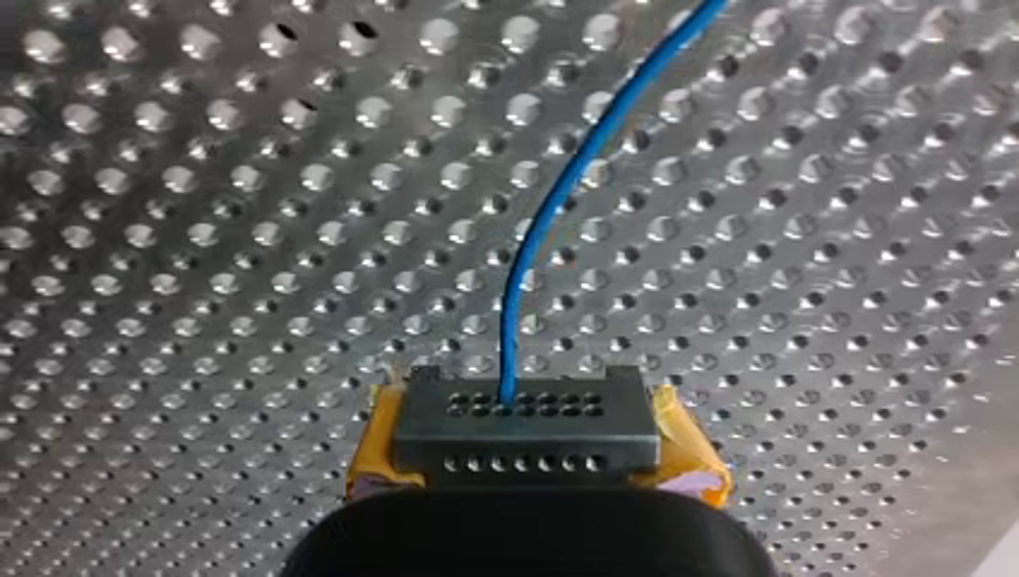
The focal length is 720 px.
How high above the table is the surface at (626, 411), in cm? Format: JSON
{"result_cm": 10.5}
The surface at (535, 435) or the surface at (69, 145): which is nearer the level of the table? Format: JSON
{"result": "surface at (69, 145)"}
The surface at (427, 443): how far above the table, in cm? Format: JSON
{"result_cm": 11.2}
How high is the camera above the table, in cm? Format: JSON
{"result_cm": 17.6}
